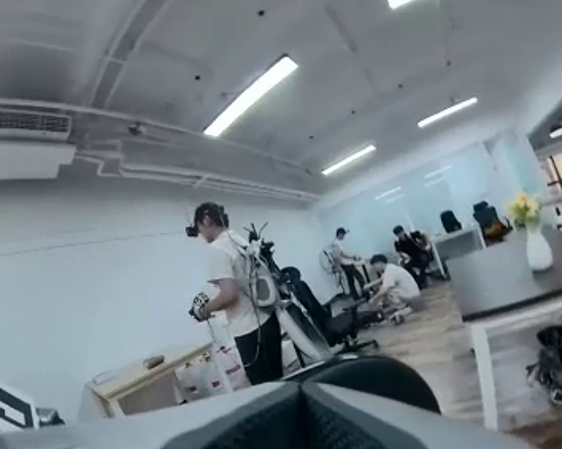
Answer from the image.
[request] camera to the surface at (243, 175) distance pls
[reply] Roughly 462.9 centimeters.
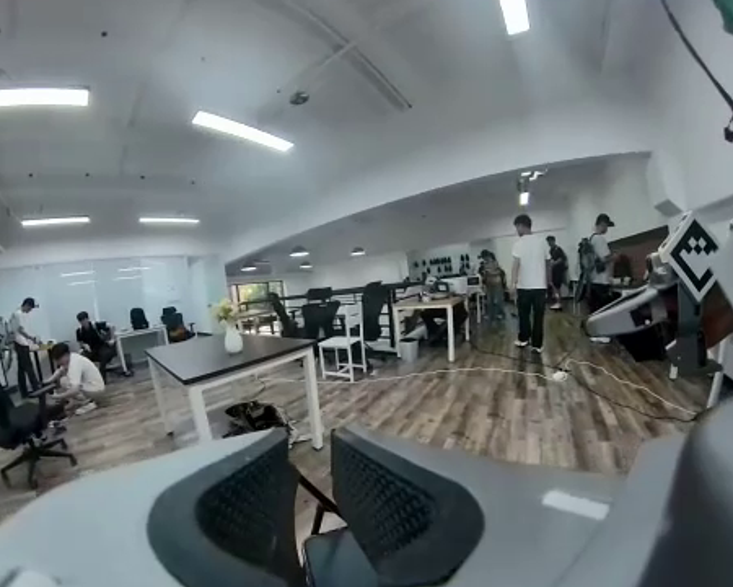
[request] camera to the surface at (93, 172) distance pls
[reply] Roughly 238.6 centimeters.
